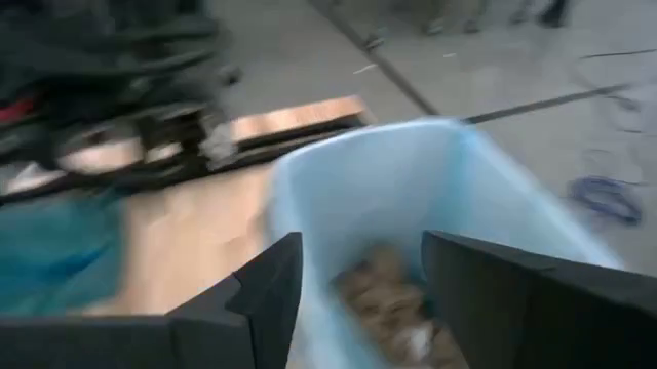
* **distance from camera to pixel (302, 22):** 3.18m.
* **measured depth of pixel (639, 236):** 1.46m.
* **depth offset pixel (430, 201) relative to pixel (494, 282):** 0.25m.
* **distance pixel (479, 117) to pixel (435, 15):** 1.42m.
* **true distance pixel (302, 22) to pixel (639, 236):** 2.98m.
* **farther object (pixel (435, 15) | pixel (479, 117)):** Pixel (435, 15).
